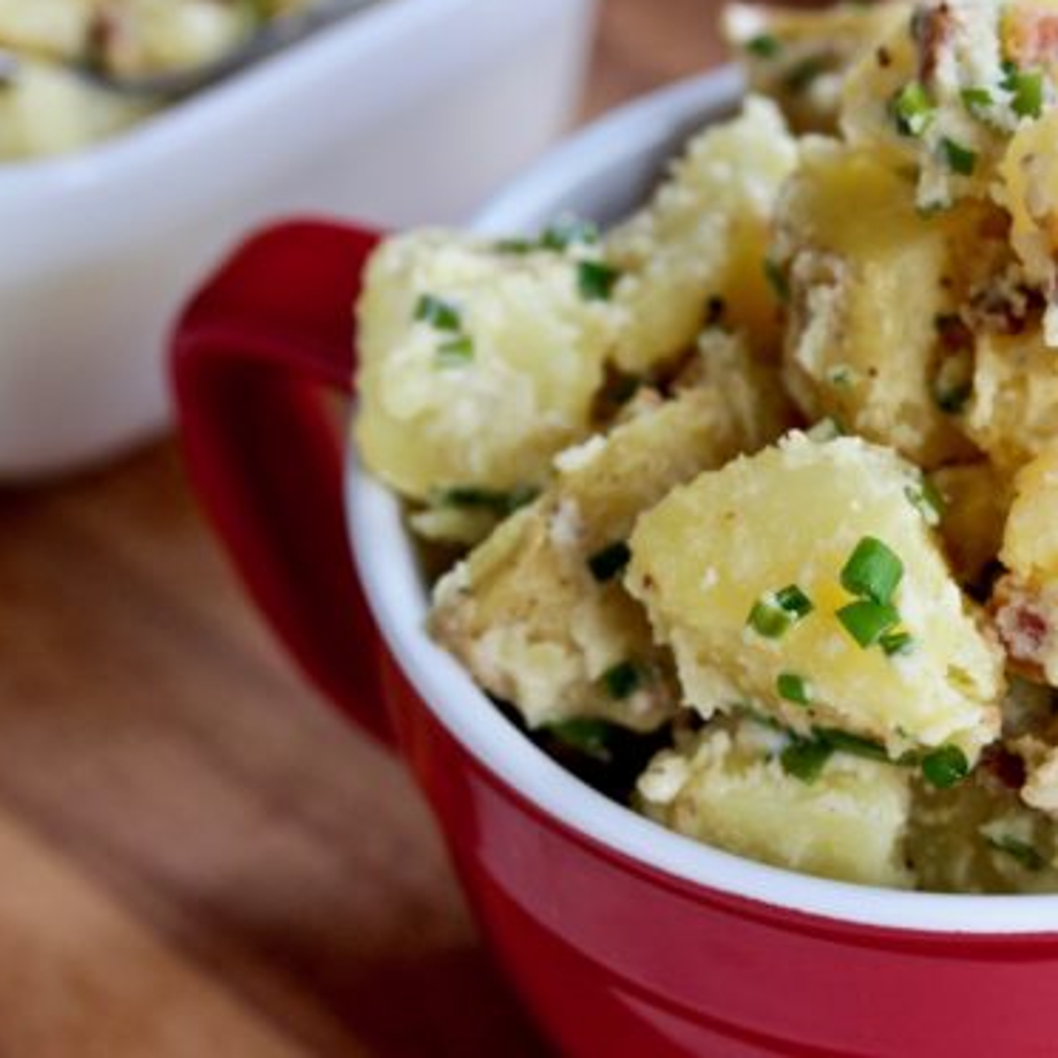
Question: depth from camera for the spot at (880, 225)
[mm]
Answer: 346 mm.

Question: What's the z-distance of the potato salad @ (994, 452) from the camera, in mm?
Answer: 342 mm.

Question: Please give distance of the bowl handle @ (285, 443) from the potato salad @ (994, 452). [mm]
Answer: 95 mm.

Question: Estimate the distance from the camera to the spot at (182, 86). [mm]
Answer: 462 mm.

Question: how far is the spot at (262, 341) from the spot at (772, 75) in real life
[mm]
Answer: 58 mm.

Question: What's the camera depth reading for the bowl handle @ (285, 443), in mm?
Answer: 407 mm.

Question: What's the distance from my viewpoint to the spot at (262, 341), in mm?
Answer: 380 mm.

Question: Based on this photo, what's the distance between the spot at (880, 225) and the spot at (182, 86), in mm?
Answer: 141 mm.

